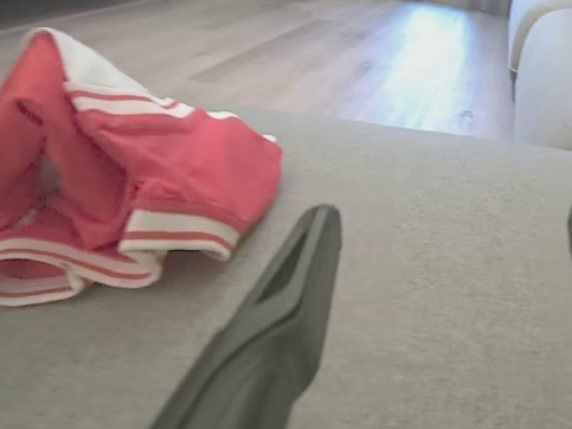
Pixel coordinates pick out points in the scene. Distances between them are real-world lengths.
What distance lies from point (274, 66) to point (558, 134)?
1454 mm

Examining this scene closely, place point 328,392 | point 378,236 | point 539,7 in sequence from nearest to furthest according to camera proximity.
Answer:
point 328,392, point 378,236, point 539,7

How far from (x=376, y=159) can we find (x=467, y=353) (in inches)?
8.20

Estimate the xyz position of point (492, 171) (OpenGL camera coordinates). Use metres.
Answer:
(0.149, 0.031, -0.407)

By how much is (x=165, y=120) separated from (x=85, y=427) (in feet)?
0.48

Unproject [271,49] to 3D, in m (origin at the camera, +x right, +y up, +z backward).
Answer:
(-0.051, 0.623, -2.241)

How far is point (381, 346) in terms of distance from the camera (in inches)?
10.13

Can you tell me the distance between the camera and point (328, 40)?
2.41 m

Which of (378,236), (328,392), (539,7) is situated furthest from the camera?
(539,7)

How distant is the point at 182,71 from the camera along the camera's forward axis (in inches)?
75.76

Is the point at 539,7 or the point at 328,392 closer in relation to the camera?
the point at 328,392

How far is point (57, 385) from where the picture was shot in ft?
0.85

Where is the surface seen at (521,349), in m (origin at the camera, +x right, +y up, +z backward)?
(0.104, -0.062, -0.247)

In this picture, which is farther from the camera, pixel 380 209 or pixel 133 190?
pixel 380 209

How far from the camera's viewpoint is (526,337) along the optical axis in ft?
0.83

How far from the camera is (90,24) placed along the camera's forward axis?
2393mm

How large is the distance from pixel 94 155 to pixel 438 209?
0.19m

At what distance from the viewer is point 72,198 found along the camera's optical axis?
0.963ft

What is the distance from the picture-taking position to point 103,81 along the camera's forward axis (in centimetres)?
29.9

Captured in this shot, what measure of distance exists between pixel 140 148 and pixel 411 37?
2549 millimetres

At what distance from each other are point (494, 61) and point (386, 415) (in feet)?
7.75

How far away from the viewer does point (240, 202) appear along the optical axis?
322 mm
